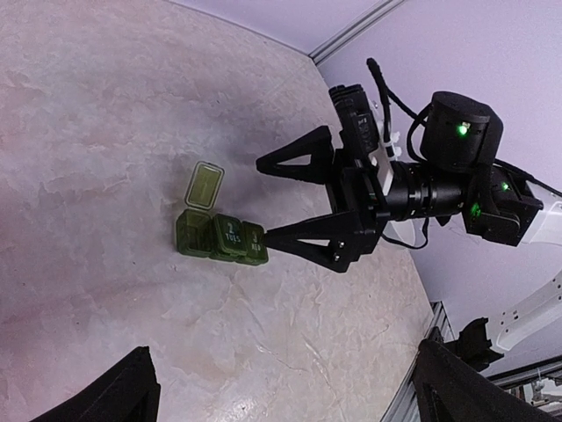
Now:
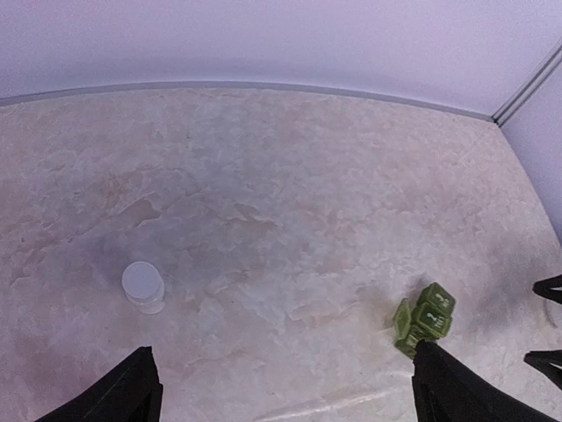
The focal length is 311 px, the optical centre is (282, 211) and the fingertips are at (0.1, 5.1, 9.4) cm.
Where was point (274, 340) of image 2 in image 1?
[25, 216]
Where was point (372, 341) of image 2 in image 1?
[146, 225]
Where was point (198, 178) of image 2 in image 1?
out of view
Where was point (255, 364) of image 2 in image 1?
[2, 245]
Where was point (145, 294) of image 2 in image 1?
out of view
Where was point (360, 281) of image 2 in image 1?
[132, 158]
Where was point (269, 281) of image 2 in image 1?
[26, 149]
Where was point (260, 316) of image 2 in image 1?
[11, 186]
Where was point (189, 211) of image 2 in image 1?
out of view
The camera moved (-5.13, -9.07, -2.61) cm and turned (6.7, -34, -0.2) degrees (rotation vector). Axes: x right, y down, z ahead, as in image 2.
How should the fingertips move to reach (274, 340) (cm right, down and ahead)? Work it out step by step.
In image 1: (25, 216)
Lens distortion: too large to triangulate
Estimated depth ≈ 26.9 cm
Right of the camera ≈ -0.7 cm
Down from the camera ≈ 11.9 cm
Offset = (right, down, depth) - fingertips = (-0.7, 11.9, 26.9) - (0.1, 5.1, 9.4) = (-0.8, 6.8, 17.5) cm
If I closed now, would that point be between the fingertips? no
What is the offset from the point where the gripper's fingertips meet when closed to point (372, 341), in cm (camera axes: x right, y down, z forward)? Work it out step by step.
In image 1: (146, 225)
Lens distortion: too large to triangulate
Estimated depth ≈ 29.2 cm
Right of the camera ≈ 9.3 cm
Down from the camera ≈ 13.4 cm
Offset = (right, down, depth) - fingertips = (9.3, 13.4, 29.2) - (0.1, 5.1, 9.4) = (9.2, 8.3, 19.8) cm
If I closed now, would that point be between the fingertips? no
